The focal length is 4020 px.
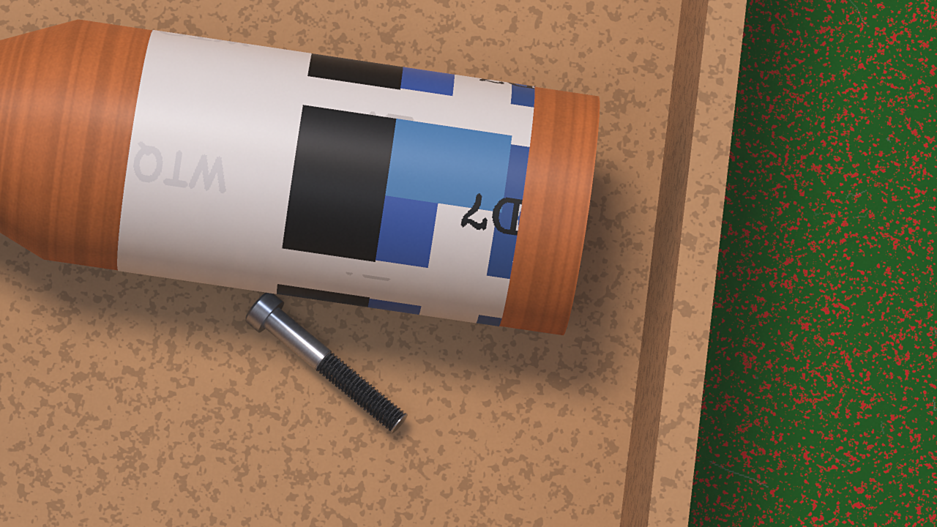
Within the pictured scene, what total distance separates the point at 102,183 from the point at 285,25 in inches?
3.50

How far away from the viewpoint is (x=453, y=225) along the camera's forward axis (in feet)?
2.950

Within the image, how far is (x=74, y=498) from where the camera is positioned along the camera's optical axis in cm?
92.4

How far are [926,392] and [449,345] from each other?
0.373ft

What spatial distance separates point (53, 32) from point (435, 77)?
0.087m

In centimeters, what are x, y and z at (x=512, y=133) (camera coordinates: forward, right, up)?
(90.3, 1.0, 2.9)

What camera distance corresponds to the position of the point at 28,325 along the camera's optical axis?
0.937 metres

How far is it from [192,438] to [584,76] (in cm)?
13.1

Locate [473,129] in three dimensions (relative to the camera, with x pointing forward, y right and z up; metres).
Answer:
(0.903, 0.001, 0.030)

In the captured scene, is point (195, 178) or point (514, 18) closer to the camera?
point (195, 178)

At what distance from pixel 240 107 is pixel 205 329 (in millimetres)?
66

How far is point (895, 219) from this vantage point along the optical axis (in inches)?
38.05

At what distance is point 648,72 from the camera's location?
0.971 m

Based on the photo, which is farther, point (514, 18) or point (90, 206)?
point (514, 18)

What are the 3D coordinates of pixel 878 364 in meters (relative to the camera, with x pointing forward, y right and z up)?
(0.954, 0.097, -0.024)

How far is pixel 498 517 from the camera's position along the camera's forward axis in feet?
3.054

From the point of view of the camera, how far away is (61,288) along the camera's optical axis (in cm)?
94.1

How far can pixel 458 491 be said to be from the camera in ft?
3.058

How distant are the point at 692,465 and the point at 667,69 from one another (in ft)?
0.463

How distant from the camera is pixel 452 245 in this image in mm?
901
